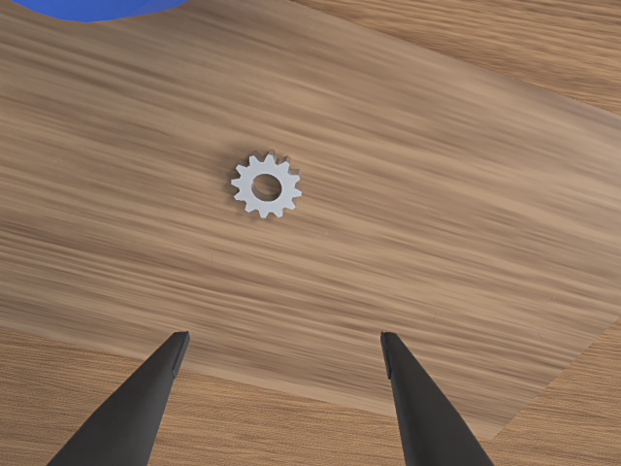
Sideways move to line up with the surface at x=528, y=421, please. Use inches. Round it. 8 inches to the right.
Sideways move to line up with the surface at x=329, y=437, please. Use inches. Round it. 1 inch to the right.
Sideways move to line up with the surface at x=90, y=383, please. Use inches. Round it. 7 inches to the left.
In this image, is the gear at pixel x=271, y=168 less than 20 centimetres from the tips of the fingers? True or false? True.
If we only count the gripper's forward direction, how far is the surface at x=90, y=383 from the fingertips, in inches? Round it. ~5 inches.
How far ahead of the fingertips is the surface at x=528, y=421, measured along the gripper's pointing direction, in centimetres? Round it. ~11 centimetres.
